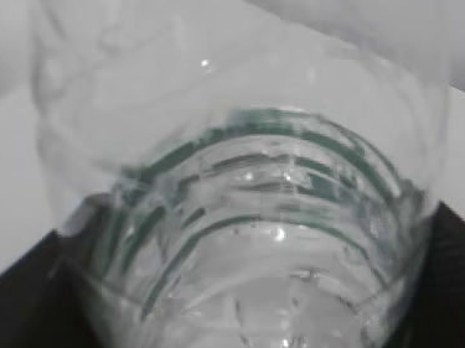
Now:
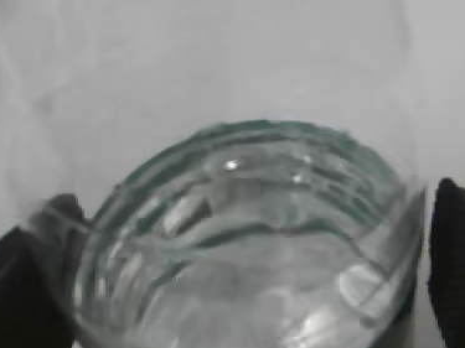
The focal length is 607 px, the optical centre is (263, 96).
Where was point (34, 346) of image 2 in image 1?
on the gripper
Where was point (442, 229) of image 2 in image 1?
on the gripper
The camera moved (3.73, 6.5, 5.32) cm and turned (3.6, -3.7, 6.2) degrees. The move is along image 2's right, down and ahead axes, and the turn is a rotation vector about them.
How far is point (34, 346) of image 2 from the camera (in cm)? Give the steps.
Match in image 1: it moves with the camera, so can't triangulate
Depth by eye ≈ 9.6 cm
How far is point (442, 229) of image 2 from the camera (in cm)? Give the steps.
Match in image 1: it moves with the camera, so can't triangulate
Depth by eye ≈ 11.2 cm
